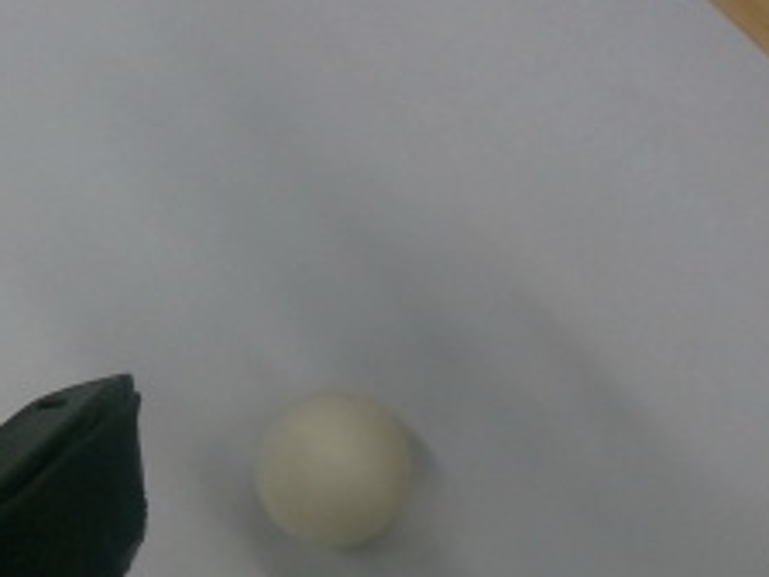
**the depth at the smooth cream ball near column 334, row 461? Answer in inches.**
Approximately 7 inches.

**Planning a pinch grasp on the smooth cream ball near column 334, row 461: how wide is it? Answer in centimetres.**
4 centimetres, roughly.

